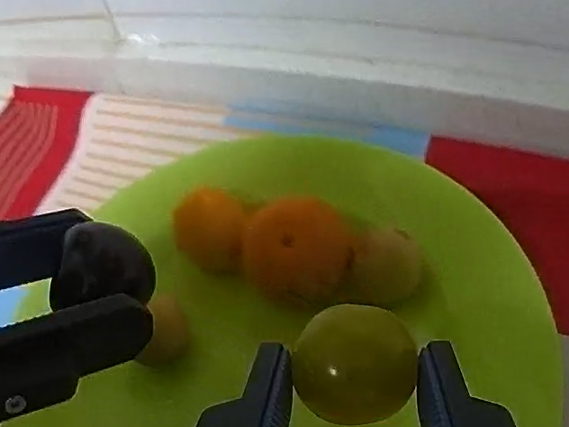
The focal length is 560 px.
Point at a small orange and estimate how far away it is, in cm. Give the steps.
Position in the image: (208, 221)
Edge pixels: (202, 268), (213, 187)
Size in pixels = sqrt((213 - 202)^2 + (268 - 187)^2) = 82 px
True size: about 3.3 cm
Distance from the camera = focal length * true size / size in pixels = 560 * 3.3 / 82 = 22.5 cm
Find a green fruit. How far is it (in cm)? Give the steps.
Position in the image: (353, 359)
Edge pixels: (354, 304), (354, 424)
Size in pixels = 424 - 304 = 120 px
True size: about 2.7 cm
Distance from the camera = focal length * true size / size in pixels = 560 * 2.7 / 120 = 12.6 cm
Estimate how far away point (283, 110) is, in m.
0.27
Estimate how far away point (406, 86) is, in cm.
23.5
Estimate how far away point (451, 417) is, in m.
0.09
